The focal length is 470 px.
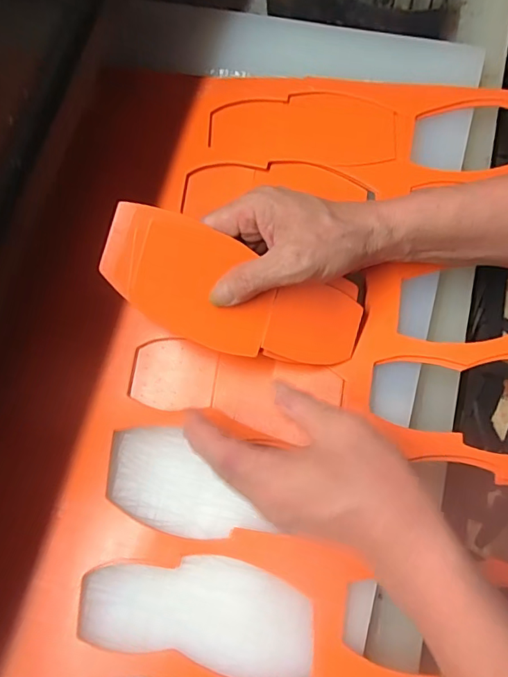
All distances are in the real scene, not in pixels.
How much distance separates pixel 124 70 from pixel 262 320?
0.947ft

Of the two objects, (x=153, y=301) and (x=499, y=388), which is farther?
(x=499, y=388)

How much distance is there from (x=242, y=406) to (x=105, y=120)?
1.032 ft

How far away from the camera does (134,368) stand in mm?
368

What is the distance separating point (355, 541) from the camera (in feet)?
0.778

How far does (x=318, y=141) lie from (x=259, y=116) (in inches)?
2.26

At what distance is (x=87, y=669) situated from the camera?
0.316 m

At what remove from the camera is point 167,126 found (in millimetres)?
463

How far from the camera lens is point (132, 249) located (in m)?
0.315

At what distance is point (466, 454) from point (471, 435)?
0.084 metres

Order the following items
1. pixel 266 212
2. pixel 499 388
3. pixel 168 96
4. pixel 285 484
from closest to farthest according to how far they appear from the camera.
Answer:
1. pixel 285 484
2. pixel 266 212
3. pixel 499 388
4. pixel 168 96

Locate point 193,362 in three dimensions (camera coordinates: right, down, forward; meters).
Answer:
(-0.048, 0.019, 0.369)

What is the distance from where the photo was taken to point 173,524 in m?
0.337

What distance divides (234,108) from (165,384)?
0.843ft

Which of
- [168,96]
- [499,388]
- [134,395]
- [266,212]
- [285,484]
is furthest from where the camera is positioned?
[168,96]

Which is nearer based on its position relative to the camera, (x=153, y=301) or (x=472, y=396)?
(x=153, y=301)

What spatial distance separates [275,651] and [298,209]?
293mm

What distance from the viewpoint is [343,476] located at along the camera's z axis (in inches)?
9.36

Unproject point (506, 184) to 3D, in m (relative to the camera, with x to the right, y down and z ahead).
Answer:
(0.169, -0.103, 0.312)

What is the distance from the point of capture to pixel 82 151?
0.467 metres

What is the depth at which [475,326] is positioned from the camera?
0.398m

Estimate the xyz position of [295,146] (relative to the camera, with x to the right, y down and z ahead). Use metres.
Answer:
(0.038, -0.178, 0.431)
